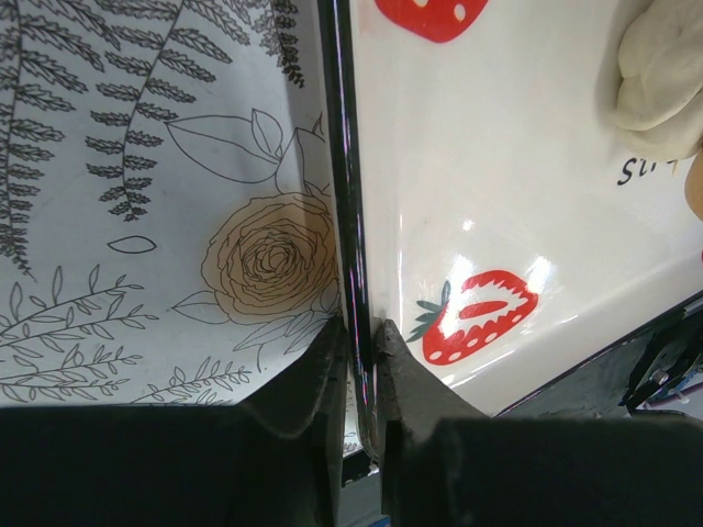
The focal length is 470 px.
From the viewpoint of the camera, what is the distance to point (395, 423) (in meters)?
0.071

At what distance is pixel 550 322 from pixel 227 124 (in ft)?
0.584

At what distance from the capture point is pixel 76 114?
8.5 cm

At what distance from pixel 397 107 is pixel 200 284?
65 mm

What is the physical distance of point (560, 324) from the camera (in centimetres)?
22.5

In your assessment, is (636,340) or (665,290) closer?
(665,290)

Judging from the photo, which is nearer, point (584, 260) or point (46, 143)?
point (46, 143)

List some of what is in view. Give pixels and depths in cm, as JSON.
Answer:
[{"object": "strawberry tray", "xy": [470, 165], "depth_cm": 13.6}]

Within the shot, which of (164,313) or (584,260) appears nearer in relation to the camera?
(164,313)

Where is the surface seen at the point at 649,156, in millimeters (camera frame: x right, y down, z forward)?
(98, -35, 152)

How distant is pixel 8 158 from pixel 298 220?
0.196ft

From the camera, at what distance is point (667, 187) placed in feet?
0.654

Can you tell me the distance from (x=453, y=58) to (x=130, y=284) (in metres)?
0.092

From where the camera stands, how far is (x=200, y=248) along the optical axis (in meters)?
0.112

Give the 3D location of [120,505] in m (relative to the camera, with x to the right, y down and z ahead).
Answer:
(-0.015, 0.016, 0.030)

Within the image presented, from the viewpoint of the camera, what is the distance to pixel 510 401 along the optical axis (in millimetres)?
229

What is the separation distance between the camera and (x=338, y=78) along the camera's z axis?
100 mm

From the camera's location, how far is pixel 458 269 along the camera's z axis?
6.30 inches
